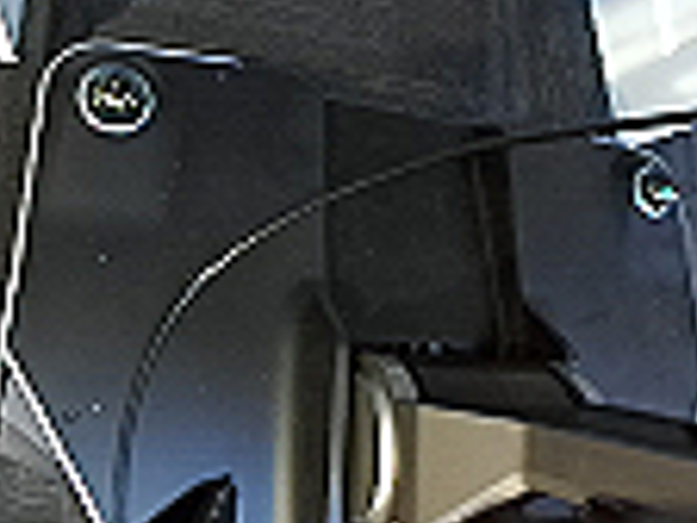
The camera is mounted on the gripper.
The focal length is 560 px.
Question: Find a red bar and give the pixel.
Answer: Red bar not found

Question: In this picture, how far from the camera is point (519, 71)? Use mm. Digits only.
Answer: 937

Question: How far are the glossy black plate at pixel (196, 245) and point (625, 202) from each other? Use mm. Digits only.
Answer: 451

